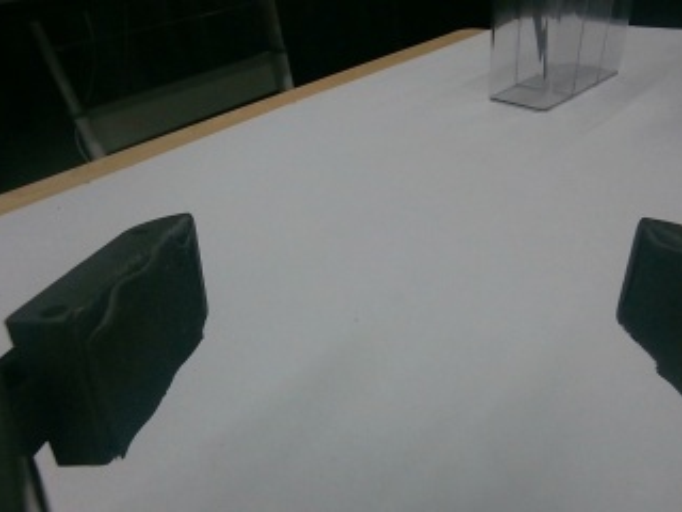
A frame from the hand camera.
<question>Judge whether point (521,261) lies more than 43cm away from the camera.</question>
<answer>No.</answer>
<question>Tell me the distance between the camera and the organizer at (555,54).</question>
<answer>Roughly 35.2cm.</answer>
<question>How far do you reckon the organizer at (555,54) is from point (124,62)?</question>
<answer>About 166.6cm apart.</answer>
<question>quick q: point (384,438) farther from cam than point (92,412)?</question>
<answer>Yes.</answer>
